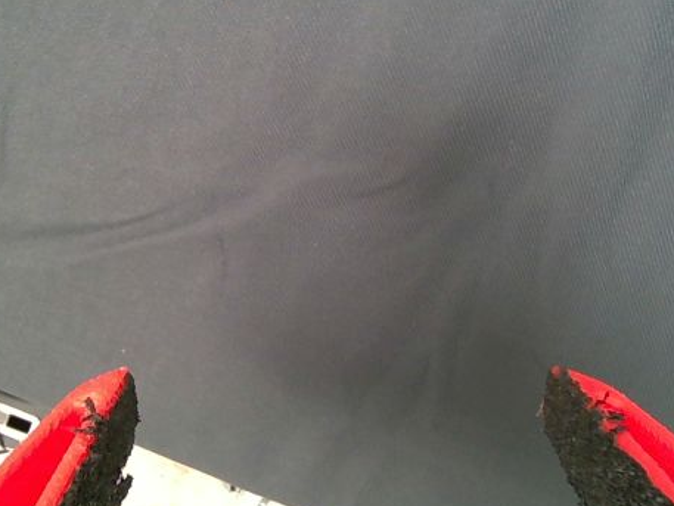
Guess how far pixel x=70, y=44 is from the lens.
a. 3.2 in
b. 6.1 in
b
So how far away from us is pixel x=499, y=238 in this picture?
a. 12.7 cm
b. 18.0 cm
b
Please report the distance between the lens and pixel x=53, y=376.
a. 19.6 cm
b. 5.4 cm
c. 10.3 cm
a
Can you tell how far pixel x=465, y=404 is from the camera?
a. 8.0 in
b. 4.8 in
a
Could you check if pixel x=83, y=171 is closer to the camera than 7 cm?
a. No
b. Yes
a
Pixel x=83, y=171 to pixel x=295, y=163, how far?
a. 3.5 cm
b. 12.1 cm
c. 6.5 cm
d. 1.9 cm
c
